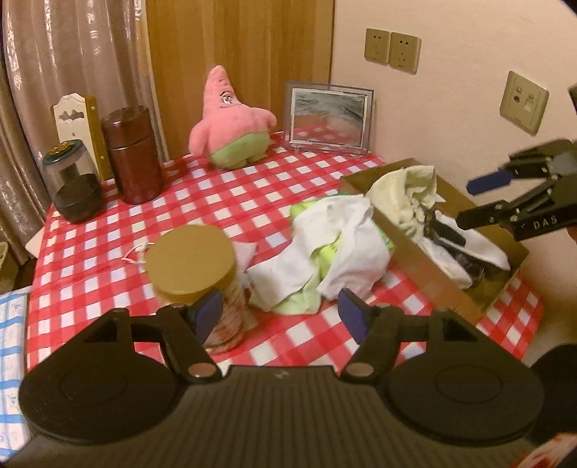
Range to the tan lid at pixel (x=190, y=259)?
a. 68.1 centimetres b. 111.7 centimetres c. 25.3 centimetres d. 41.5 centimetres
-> c
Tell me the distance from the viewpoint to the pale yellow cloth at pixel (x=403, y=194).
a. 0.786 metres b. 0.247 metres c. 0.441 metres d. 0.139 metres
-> c
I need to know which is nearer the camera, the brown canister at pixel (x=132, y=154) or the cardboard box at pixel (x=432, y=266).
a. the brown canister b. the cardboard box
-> b
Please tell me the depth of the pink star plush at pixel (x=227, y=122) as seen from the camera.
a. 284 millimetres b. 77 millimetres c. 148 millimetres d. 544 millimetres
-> d
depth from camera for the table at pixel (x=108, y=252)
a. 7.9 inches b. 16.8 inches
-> b
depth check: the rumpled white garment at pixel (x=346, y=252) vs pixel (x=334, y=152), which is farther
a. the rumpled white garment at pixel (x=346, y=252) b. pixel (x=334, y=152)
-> b
